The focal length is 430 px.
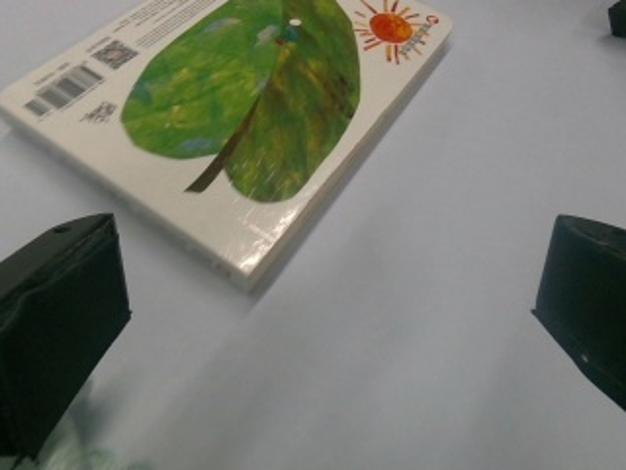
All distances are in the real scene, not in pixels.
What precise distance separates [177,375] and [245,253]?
0.046 metres

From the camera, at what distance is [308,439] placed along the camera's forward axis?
13.6 centimetres

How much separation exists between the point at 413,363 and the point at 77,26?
0.732ft

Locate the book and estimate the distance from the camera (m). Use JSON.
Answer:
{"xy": [243, 108], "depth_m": 0.177}

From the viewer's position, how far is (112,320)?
0.080 meters

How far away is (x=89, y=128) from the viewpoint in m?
0.163

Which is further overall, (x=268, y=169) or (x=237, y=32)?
(x=237, y=32)

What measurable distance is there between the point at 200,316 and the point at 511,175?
0.147 metres

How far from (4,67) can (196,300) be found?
5.87 inches

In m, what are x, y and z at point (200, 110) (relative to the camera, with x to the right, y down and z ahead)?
(-0.046, -0.051, 0.173)

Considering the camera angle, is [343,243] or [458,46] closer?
[343,243]

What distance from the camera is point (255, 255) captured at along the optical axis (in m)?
0.146

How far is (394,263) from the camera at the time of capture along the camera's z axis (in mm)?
167

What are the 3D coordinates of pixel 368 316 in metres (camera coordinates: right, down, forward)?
(0.020, 0.030, 0.156)

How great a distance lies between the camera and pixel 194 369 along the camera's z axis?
14.2 cm

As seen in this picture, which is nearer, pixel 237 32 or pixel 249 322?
pixel 249 322

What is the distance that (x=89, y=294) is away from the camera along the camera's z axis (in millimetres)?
73

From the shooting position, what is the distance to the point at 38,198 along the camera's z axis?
0.541ft
